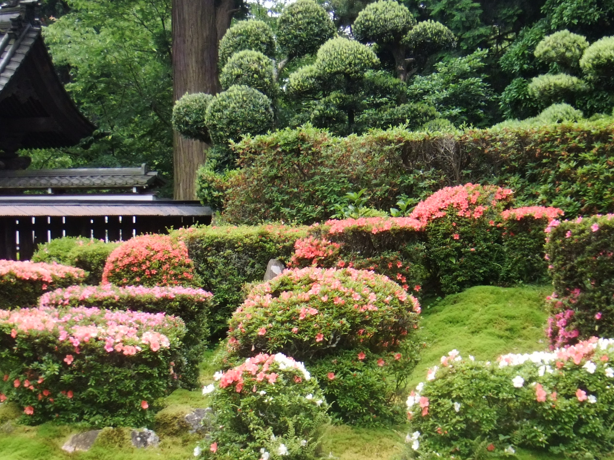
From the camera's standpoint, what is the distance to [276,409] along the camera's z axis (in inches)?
214

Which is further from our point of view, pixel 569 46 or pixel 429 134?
pixel 569 46

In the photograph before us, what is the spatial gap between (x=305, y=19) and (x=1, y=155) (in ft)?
21.8

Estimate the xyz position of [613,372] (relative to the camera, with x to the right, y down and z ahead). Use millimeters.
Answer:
(1910, 894, 5053)

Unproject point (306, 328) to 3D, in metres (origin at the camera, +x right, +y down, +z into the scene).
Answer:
(-0.01, 0.76, 6.16)

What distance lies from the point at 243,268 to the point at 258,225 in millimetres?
1212

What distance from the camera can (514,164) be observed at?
10803 millimetres

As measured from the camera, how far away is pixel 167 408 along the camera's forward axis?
6.60 metres

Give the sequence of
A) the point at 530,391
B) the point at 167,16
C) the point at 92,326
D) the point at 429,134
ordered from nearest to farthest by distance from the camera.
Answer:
the point at 530,391, the point at 92,326, the point at 429,134, the point at 167,16

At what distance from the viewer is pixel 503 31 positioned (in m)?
22.2

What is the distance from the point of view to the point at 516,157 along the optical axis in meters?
10.8

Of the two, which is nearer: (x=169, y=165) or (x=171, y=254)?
(x=171, y=254)

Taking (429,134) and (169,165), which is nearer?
(429,134)

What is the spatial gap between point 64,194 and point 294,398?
33.2 ft

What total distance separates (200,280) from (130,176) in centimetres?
547

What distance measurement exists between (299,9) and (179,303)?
420 inches

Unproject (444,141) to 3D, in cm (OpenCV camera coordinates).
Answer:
(187, -120, 1108)

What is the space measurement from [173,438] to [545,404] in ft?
8.88

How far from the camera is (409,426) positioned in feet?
18.7

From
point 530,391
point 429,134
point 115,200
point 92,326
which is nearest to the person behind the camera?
point 530,391

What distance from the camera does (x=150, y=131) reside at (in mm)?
22471

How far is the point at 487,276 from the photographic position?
9805mm

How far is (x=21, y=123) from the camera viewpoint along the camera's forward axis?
1503 cm
